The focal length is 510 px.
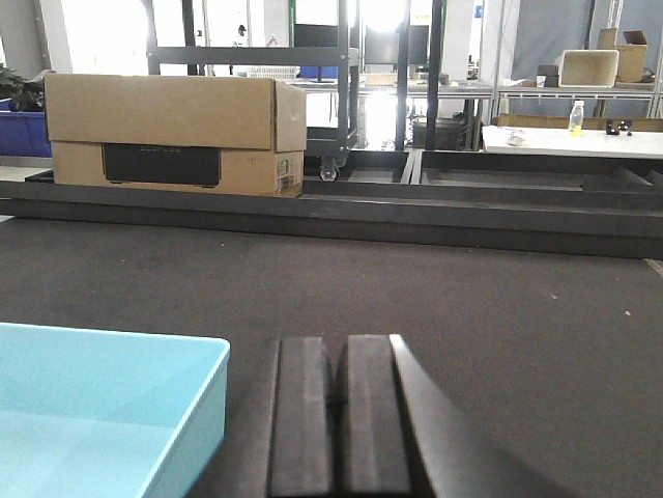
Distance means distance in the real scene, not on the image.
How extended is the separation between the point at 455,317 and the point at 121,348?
1.409 feet

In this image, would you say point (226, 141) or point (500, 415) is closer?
point (500, 415)

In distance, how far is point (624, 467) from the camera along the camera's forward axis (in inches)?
17.45

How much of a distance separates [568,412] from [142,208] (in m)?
0.873

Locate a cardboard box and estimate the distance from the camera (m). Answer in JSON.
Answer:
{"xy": [170, 136], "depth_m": 1.038}

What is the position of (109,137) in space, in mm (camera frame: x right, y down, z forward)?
(-455, -195, 1061)

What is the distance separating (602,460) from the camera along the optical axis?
45.2 cm

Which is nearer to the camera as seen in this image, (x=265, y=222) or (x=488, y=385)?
(x=488, y=385)

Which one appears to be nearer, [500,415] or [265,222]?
[500,415]

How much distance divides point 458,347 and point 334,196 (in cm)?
76.8

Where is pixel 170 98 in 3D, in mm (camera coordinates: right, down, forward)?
(-313, -263, 1008)

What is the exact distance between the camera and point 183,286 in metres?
0.820

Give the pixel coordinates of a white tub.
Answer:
[601,68]

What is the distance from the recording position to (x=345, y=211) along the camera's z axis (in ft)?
3.284

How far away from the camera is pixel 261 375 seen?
0.322 feet

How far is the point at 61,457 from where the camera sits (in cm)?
46.1

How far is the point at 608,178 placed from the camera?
1561mm

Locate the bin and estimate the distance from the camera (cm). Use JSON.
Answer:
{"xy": [103, 416], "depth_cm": 50.2}

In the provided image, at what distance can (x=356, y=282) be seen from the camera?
2.693 ft

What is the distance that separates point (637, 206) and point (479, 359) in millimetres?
780
